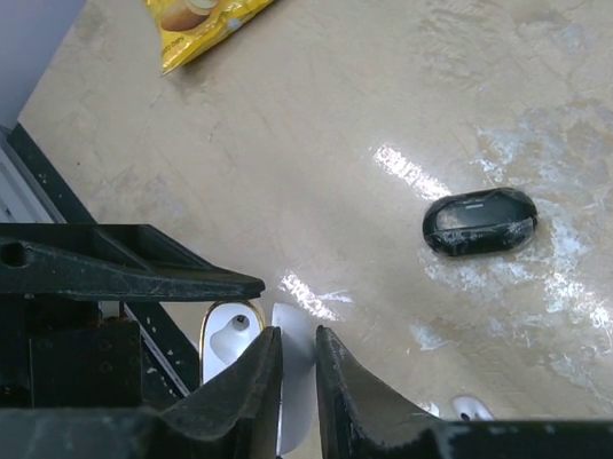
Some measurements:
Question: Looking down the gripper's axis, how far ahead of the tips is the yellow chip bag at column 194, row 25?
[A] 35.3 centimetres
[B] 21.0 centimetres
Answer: [A] 35.3 centimetres

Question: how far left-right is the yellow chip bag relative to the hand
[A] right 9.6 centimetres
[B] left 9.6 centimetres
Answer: [B] left 9.6 centimetres

